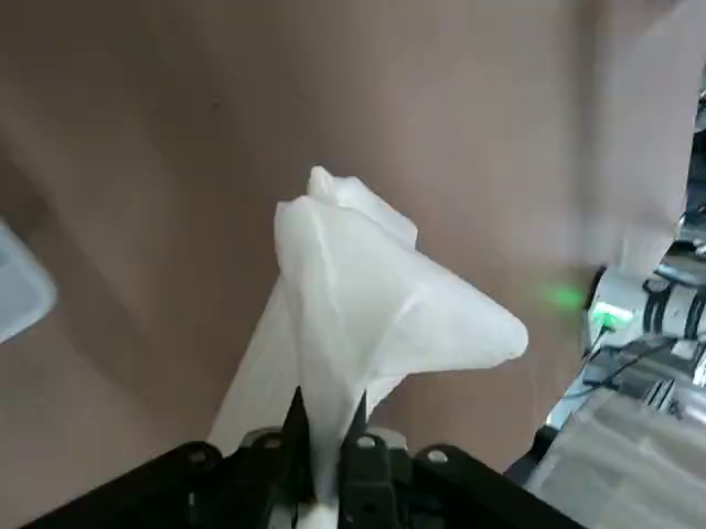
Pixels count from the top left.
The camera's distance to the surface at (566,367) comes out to 95.9 centimeters.
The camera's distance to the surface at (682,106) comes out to 109.7 centimeters.
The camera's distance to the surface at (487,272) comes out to 65.8 centimeters.
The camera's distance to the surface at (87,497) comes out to 8.9 centimeters.
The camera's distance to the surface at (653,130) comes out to 100.4 centimeters.
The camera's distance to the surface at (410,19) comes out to 45.8 centimeters.
